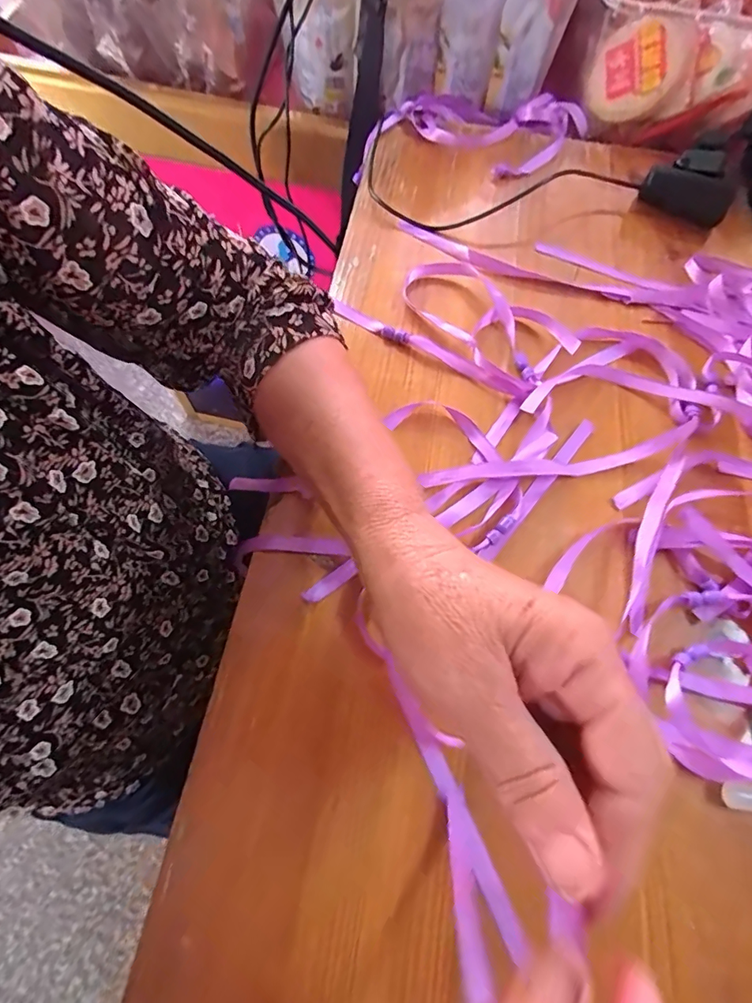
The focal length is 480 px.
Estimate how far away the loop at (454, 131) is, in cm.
45.8
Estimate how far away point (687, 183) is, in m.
0.39
